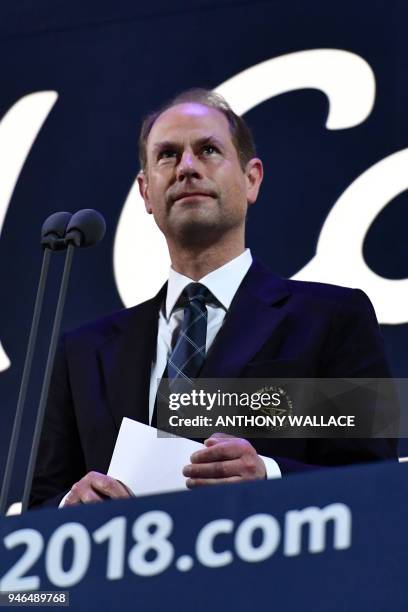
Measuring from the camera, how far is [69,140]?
792 cm

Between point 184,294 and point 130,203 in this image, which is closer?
point 184,294

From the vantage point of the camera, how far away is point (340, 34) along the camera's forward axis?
751 cm

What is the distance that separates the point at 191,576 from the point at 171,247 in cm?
262

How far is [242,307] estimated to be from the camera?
4.86 meters

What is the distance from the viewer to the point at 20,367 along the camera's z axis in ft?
24.5

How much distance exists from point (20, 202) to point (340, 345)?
3.41 metres

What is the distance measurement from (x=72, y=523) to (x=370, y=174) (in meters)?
4.56

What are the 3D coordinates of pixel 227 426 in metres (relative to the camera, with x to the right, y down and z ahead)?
(0.04, 0.20, 4.46)

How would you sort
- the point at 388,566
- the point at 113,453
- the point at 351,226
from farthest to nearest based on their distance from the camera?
the point at 351,226 > the point at 113,453 > the point at 388,566

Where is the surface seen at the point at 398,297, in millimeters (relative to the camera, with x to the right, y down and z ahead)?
(504, -22, 6832)

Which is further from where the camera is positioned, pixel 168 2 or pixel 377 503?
pixel 168 2

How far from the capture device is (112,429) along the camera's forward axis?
15.0 feet

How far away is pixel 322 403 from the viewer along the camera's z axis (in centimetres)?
451

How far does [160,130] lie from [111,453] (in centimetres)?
88

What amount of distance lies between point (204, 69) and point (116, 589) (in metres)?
5.24

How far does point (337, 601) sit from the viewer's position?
2441 mm

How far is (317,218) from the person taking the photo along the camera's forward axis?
23.7 feet

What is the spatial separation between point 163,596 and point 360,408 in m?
1.93

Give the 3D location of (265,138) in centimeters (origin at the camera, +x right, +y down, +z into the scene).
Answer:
(17, -47, 745)

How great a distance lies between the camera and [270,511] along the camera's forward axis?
2.56 m

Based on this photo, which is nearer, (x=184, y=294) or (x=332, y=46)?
(x=184, y=294)

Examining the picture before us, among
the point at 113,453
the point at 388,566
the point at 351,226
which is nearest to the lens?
the point at 388,566
